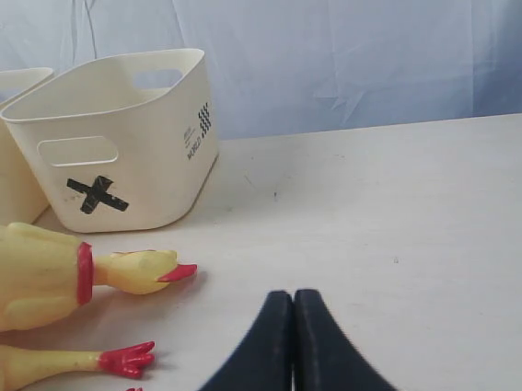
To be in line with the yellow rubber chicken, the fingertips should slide 17.6 cm left.
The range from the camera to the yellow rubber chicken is 33.7 cm.
